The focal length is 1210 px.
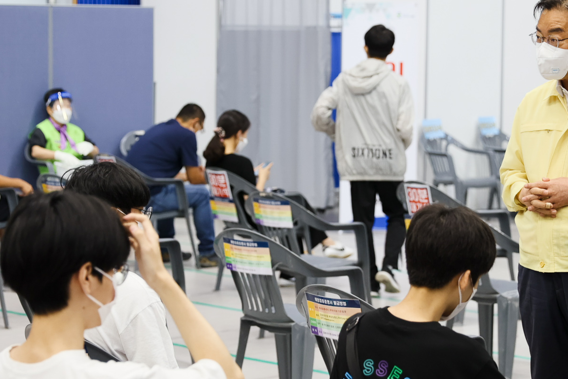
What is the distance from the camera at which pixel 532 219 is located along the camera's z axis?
374 cm

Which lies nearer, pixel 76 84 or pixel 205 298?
pixel 205 298

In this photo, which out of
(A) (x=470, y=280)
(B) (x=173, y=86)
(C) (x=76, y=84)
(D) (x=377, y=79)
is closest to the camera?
(A) (x=470, y=280)

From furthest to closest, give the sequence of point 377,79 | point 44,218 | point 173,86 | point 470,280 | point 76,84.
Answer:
point 173,86, point 76,84, point 377,79, point 470,280, point 44,218

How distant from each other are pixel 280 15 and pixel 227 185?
3611mm

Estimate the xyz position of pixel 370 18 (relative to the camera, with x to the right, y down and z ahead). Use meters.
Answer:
(0.74, -1.47, 10.43)

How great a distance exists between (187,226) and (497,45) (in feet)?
11.9

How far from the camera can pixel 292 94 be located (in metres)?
10.8

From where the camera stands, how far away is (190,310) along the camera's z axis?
2.31 metres

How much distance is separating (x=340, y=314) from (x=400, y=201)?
3.38 meters

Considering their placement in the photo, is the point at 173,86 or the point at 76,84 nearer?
the point at 76,84

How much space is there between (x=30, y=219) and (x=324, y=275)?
10.2 ft

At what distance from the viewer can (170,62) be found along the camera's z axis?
38.0ft

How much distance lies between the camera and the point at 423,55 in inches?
423

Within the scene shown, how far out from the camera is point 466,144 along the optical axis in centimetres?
1111

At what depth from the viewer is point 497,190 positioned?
1107 centimetres

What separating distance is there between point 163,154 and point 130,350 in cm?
571

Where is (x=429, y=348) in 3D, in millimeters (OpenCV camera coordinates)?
(299, 327, 2468)

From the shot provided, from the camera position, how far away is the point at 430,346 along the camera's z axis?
247 cm

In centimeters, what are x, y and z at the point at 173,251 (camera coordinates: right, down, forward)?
(-56, 31, 607)

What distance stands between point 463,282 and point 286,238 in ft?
12.8

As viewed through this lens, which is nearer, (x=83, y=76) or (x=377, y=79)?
(x=377, y=79)

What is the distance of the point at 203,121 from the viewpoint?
28.4 feet
